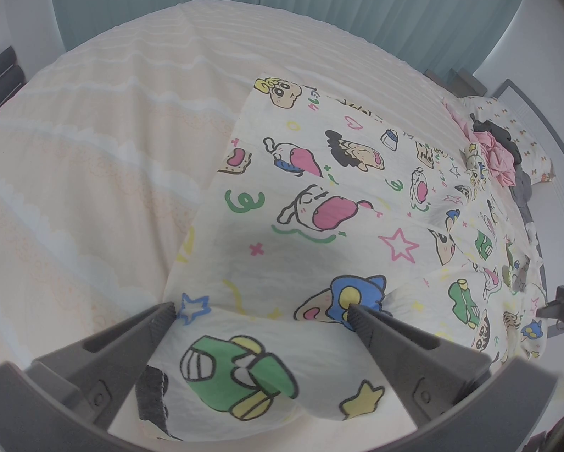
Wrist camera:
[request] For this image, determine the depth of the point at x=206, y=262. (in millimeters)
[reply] 90 mm from the camera.
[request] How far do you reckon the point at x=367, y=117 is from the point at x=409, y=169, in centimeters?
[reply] Somewhere around 7.8 cm.
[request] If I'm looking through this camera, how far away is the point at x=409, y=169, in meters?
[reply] It's 0.182 m away.
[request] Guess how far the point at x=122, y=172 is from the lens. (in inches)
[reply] 3.7 in, roughly.
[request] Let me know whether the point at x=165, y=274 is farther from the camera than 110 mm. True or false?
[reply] false
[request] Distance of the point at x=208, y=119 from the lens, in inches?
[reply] Close to 5.1 in.
